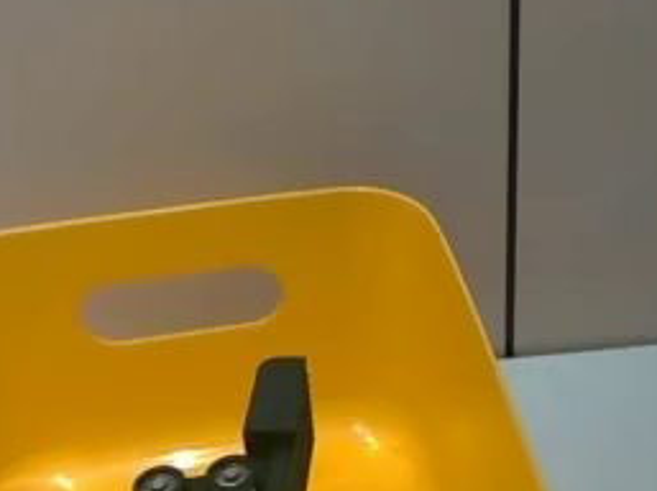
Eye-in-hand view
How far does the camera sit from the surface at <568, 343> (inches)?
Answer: Approx. 19.0 inches.
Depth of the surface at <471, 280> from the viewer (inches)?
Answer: Approx. 18.1 inches.
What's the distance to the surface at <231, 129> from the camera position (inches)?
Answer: Approx. 16.1 inches.
